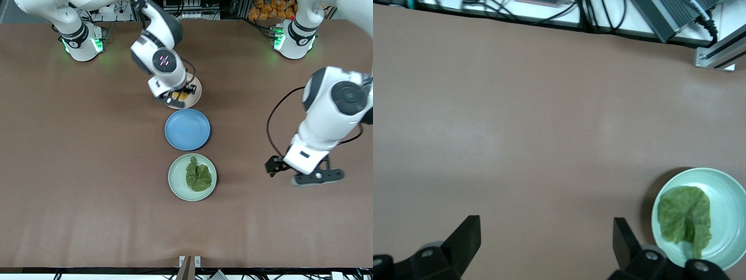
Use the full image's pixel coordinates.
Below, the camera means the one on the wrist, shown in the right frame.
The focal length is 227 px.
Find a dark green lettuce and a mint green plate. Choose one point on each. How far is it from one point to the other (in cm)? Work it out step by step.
Dark green lettuce: at (684, 215), depth ≈ 43.0 cm
Mint green plate: at (729, 190), depth ≈ 43.5 cm
Offset across the image ≈ 10.2 cm
Depth offset = 43.5 − 43.0 = 0.5 cm
Total distance = √(offset across the image² + depth offset²) = √(10.2² + 0.5²) = 10.2 cm
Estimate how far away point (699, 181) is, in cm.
44.0
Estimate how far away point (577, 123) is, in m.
0.445
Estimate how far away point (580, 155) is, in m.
0.441
